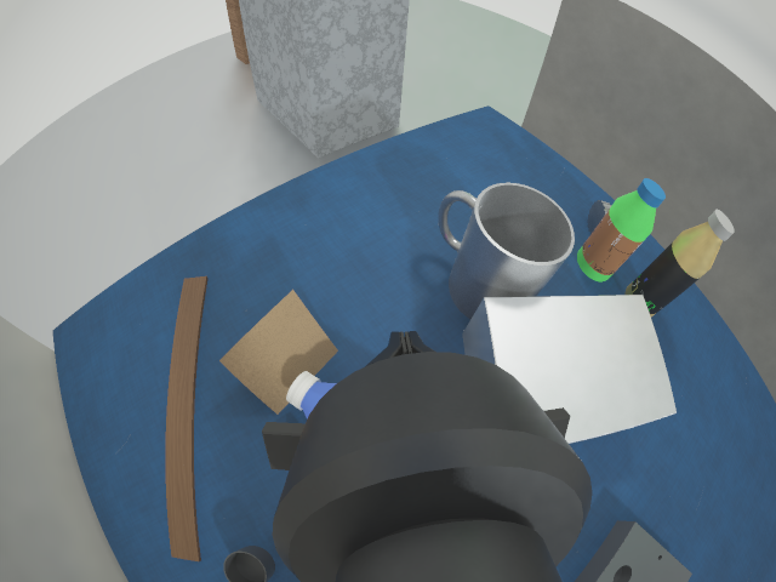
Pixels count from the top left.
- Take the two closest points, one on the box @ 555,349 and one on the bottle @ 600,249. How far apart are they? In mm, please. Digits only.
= 62
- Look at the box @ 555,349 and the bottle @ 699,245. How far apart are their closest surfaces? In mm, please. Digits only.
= 57
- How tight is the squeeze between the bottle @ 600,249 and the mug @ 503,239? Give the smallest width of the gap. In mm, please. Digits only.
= 89
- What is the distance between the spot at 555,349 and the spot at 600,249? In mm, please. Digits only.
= 172
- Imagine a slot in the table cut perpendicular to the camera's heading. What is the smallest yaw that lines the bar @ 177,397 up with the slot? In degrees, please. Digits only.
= 83
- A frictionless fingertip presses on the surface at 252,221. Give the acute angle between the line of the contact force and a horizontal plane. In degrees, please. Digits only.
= 90
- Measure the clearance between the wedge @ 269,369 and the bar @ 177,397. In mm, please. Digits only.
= 55
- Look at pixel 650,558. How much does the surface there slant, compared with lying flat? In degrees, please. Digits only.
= 0
